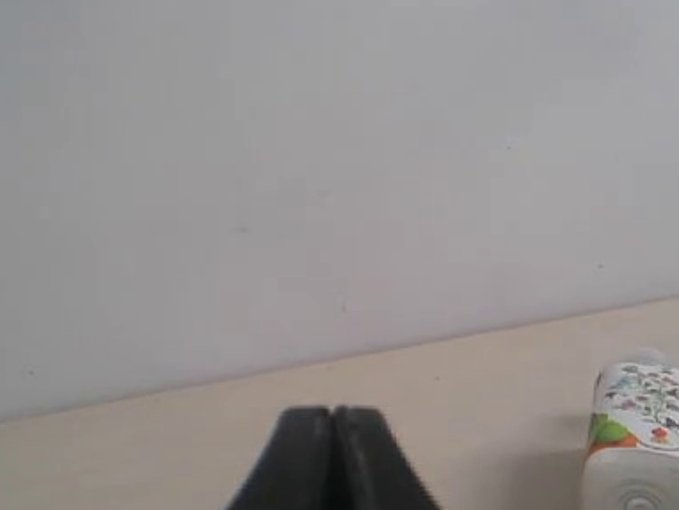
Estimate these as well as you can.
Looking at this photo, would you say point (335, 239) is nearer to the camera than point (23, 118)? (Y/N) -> N.
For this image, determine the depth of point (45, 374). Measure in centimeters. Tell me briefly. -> Maybe 69.0 centimetres.
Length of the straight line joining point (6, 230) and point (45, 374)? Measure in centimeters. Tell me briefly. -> Approximately 12.2 centimetres.
